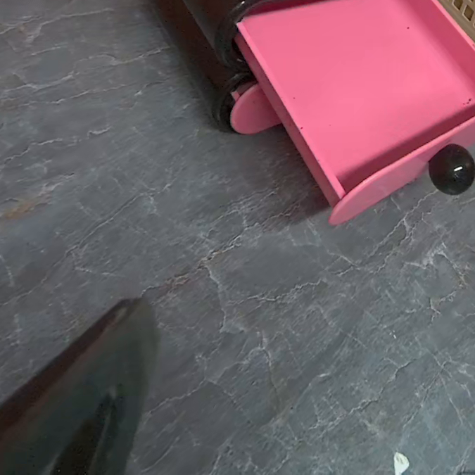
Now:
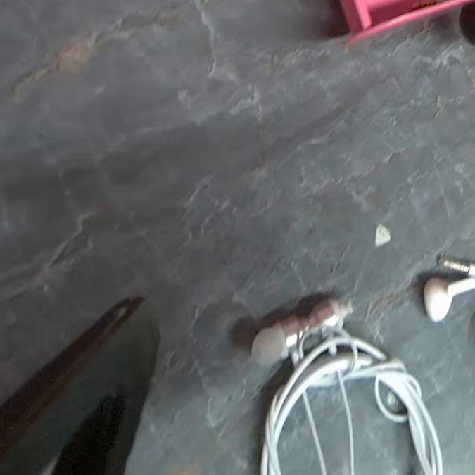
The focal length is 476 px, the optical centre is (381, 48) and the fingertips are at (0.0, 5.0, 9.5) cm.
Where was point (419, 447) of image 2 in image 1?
out of view
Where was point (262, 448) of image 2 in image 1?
out of view
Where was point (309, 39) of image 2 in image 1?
[306, 271]
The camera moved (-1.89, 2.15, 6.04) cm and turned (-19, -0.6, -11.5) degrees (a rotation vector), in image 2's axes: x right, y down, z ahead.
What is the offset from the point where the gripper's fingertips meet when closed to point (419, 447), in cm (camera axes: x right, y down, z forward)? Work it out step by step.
Same point in image 1: out of view, so can't triangulate
Depth ≈ 19.5 cm
Right of the camera ≈ 1.5 cm
Down from the camera ≈ 15.4 cm
Offset = (right, down, depth) − fingertips = (1.5, 15.4, 19.5) − (0.0, 5.0, 9.5) = (1.5, 10.4, 10.0) cm
Would closing now pinch that exact spot? no
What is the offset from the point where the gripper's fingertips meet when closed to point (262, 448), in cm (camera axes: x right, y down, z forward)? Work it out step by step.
Same point in image 1: out of view, so can't triangulate
Depth ≈ 18.4 cm
Right of the camera ≈ -4.6 cm
Down from the camera ≈ 14.5 cm
Offset = (right, down, depth) − fingertips = (-4.6, 14.5, 18.4) − (0.0, 5.0, 9.5) = (-4.6, 9.5, 8.9) cm
Would closing now pinch that exact spot? no
